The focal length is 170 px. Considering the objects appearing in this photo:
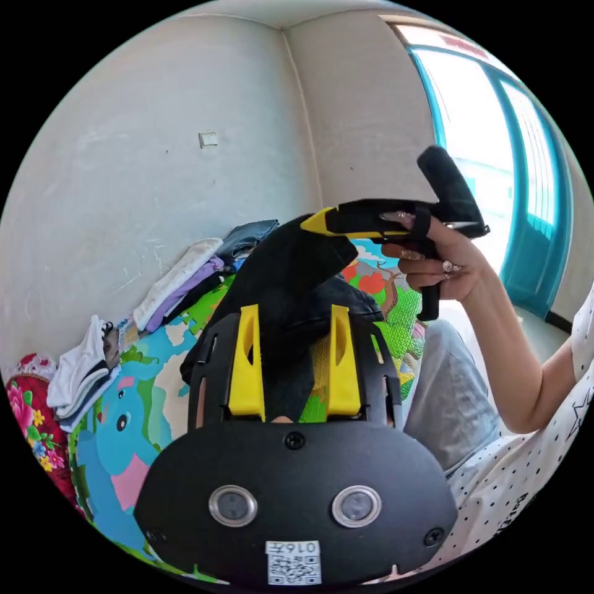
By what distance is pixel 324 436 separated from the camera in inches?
1.83

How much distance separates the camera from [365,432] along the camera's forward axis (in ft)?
0.153

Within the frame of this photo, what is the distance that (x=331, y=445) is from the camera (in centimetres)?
4.4

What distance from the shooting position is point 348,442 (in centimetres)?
4.4
